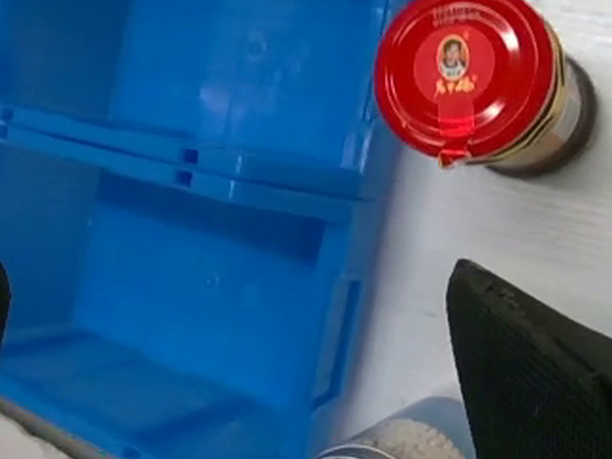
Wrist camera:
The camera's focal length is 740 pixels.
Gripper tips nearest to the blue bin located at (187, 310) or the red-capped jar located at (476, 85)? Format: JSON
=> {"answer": "red-capped jar"}
